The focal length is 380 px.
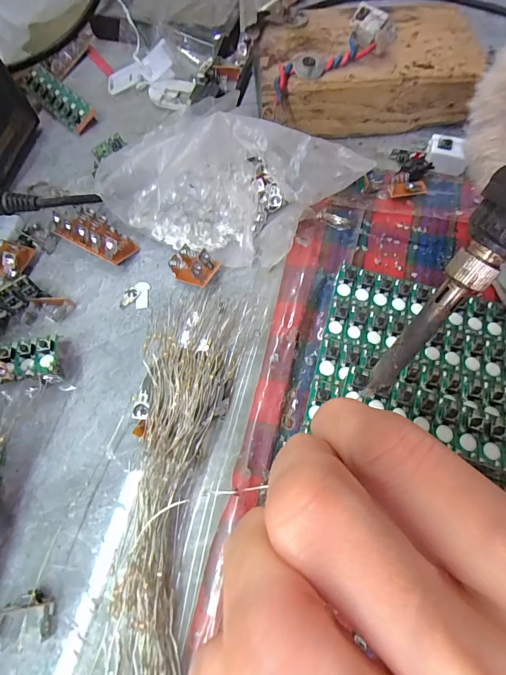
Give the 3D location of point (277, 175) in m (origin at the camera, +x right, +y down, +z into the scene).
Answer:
(0.012, -0.084, 0.198)

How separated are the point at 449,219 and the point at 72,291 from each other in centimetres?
22.8

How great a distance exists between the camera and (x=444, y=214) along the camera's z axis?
23.5cm

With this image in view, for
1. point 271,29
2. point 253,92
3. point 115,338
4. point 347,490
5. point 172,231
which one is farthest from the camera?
point 253,92

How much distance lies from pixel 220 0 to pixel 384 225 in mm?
246

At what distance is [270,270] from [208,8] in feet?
0.802

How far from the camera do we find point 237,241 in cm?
23.0

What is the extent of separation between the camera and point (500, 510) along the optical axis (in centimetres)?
6.6

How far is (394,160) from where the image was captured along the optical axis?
0.258 metres

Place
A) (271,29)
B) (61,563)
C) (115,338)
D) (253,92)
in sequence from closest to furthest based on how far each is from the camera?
(61,563), (115,338), (271,29), (253,92)

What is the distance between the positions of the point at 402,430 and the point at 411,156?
236 millimetres

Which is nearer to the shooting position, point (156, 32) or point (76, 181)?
point (76, 181)

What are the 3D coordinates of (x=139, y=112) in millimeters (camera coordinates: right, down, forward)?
(-83, -165, 281)

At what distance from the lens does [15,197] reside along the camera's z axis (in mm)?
210

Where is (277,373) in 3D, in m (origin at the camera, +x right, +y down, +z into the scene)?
(0.012, 0.018, 0.191)

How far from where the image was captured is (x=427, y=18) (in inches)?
10.40

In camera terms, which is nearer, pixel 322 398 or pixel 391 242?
pixel 322 398

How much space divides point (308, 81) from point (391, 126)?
0.228 feet

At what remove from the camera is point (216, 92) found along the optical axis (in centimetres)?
28.0

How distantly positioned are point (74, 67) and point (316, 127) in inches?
7.94

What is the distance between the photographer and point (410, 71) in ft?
0.781

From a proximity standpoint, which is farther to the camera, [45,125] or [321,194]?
[45,125]

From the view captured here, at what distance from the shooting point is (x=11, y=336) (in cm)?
20.7
